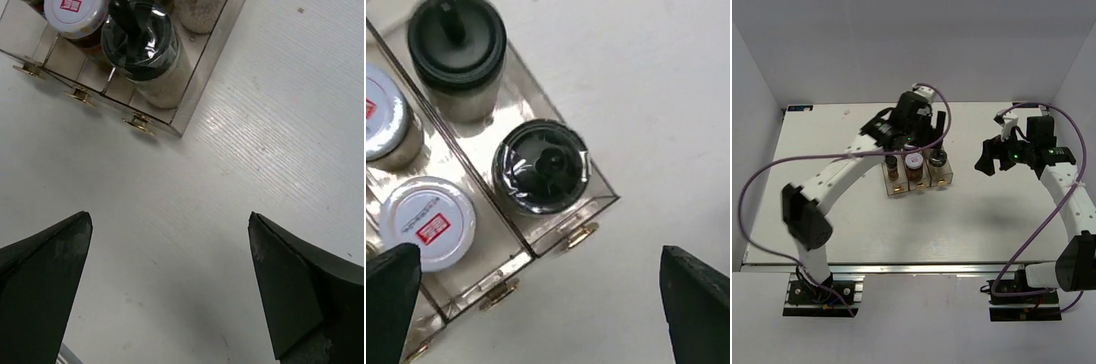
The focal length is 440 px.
How close are the fingertips to the tray located at (597, 198), distance-wise? No need to be exact.
Approx. 251 millimeters.
